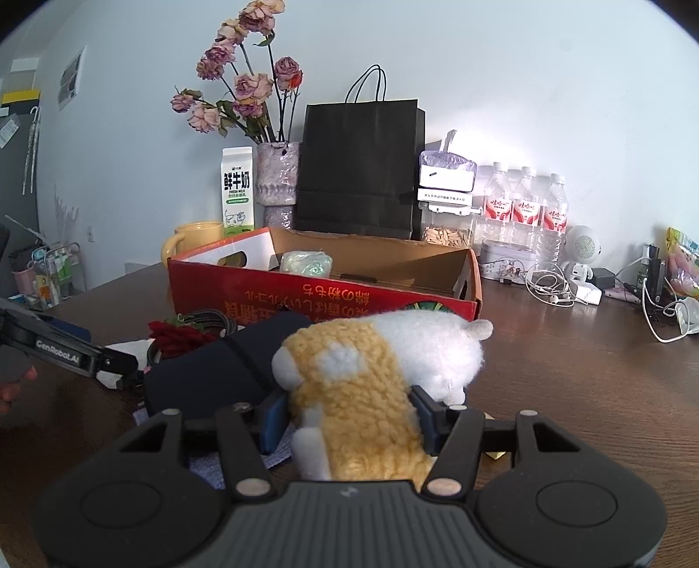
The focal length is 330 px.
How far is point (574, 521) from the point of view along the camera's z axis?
0.124 feet

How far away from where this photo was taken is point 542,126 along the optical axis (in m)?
0.524

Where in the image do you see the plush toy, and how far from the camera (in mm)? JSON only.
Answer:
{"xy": [371, 372], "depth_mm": 126}

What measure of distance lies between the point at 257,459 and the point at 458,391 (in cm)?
10.4

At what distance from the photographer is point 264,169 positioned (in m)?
0.665

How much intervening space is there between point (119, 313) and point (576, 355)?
1.886ft

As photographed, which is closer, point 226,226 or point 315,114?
point 315,114

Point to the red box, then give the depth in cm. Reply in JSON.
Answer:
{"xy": [305, 301], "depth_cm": 28.5}

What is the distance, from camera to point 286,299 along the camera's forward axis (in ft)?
0.955

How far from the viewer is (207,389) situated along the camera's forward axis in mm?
180

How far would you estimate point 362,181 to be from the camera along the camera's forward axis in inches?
24.40

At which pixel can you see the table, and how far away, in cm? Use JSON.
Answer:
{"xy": [568, 393], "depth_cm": 24.5}

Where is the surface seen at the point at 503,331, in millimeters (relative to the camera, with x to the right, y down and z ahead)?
(183, 20, 360)

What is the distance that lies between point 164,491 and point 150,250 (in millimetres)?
1330

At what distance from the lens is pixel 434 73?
563 millimetres

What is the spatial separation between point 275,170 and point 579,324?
2.177 feet

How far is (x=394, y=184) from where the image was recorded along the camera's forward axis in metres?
0.594

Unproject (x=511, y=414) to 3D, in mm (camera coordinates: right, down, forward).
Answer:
(126, 78, 224)

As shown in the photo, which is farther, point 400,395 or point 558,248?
point 558,248

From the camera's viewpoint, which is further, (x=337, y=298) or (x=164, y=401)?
(x=337, y=298)
